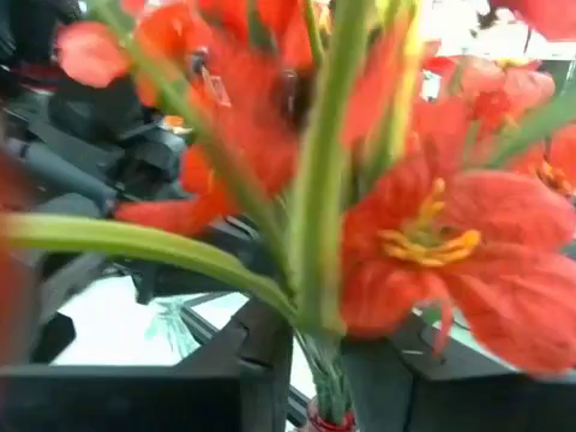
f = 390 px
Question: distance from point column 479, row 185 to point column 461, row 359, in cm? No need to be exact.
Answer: 3

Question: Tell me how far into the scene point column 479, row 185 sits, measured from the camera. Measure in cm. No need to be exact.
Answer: 8

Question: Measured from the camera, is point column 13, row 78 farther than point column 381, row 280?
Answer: yes

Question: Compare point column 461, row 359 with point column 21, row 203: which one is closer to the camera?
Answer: point column 461, row 359

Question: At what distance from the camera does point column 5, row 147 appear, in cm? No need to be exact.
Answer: 16

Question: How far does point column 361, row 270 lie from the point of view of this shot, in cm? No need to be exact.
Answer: 8

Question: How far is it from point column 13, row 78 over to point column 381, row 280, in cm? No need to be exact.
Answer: 18

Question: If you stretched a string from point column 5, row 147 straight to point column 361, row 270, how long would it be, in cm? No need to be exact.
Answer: 17

